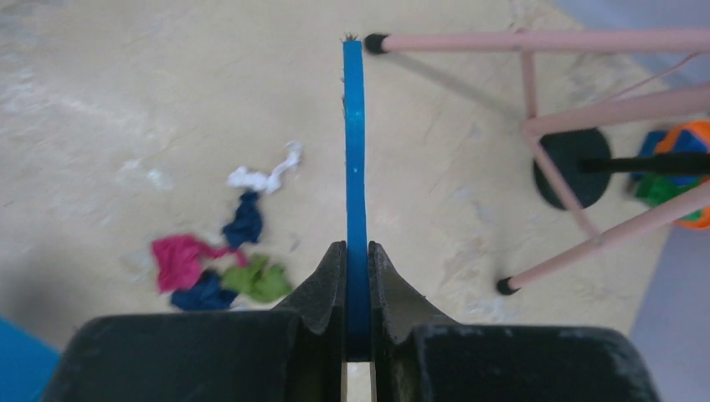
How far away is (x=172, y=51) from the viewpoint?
1.066ft

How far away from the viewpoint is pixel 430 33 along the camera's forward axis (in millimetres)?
386

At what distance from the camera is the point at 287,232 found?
0.365 meters

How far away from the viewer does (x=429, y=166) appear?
15.67 inches

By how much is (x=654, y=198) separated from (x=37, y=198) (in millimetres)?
650

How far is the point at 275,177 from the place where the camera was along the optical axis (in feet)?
1.159

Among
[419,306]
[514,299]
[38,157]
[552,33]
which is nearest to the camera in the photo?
[419,306]

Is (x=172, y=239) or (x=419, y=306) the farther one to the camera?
(x=172, y=239)

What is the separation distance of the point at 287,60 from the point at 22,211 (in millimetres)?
265

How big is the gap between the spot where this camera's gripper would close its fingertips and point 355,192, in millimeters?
32

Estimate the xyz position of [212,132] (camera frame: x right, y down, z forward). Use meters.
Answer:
(-0.140, -0.069, 0.339)

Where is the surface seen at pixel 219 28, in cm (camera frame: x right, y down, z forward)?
(-13.1, -16.4, 33.3)

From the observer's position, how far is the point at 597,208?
463mm

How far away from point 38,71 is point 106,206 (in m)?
0.122

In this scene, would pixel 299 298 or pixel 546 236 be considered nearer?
pixel 299 298

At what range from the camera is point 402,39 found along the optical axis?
0.328 metres

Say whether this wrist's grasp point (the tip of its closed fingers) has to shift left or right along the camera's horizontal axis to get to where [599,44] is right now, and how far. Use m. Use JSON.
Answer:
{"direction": "right", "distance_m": 0.153}

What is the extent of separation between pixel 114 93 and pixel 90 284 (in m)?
0.172

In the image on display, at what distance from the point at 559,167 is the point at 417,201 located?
0.179m

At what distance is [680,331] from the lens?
0.456m

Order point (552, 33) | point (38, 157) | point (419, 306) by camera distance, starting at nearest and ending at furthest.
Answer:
point (419, 306)
point (552, 33)
point (38, 157)

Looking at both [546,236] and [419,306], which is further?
[546,236]

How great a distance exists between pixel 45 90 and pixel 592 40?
1.378ft

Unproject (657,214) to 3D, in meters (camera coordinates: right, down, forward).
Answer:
(0.210, 0.006, 0.255)

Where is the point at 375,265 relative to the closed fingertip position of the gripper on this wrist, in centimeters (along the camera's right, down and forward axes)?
(0.6, -0.7, -3.3)

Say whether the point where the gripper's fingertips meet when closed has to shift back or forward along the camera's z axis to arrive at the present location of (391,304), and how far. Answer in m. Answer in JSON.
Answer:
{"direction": "back", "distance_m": 0.062}

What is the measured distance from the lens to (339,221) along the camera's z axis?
377mm
